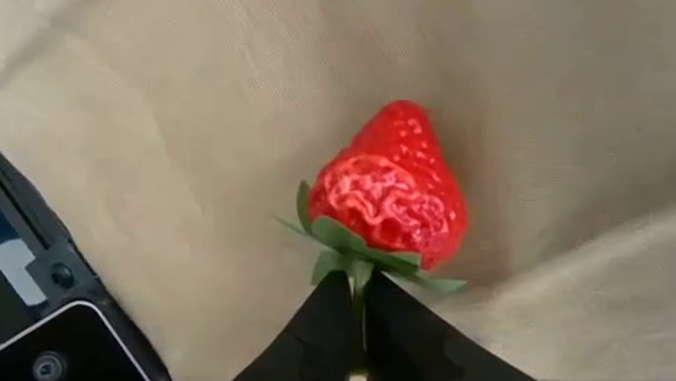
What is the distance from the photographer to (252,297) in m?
0.137

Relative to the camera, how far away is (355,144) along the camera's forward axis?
4.24 inches

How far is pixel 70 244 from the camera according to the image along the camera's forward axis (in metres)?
0.149

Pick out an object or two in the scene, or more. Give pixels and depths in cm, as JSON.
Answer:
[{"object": "red toy strawberry", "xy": [394, 199], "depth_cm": 10.0}]

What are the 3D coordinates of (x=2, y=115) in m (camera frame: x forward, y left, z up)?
(0.143, 0.105, 0.024)

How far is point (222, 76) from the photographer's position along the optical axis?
0.122m

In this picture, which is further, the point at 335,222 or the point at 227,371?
the point at 227,371

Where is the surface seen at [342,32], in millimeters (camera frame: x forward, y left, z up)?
(112, -1, 37)

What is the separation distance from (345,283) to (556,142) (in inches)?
2.22

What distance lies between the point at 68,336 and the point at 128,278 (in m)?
0.024

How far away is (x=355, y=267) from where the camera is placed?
10.4cm

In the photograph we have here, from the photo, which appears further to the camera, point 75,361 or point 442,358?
point 75,361

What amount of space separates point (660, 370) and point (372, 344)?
0.078m

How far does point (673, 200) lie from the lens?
105mm

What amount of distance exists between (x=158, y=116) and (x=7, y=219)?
2.65 inches

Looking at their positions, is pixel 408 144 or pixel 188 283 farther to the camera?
pixel 188 283

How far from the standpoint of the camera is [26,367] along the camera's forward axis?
11.8 centimetres

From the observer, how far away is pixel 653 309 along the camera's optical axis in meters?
0.111
